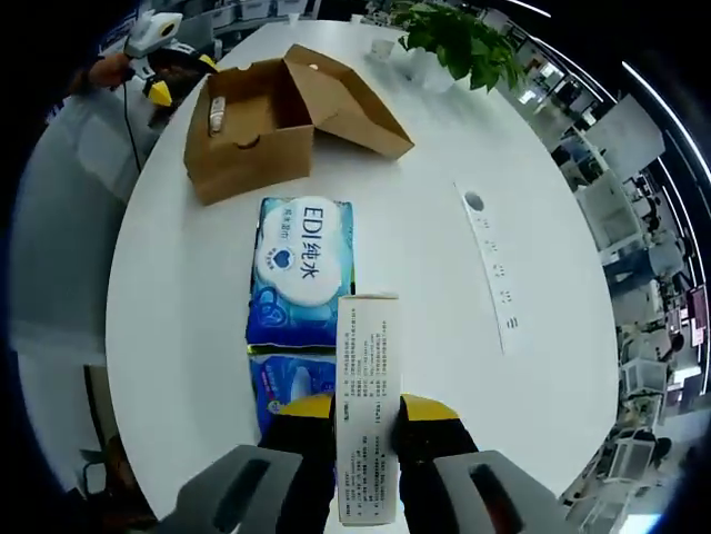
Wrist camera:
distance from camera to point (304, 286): 7.2 inches
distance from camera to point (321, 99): 10.2 inches
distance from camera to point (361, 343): 3.8 inches
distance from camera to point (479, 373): 10.7 inches
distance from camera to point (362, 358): 3.8 inches
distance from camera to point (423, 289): 11.3 inches
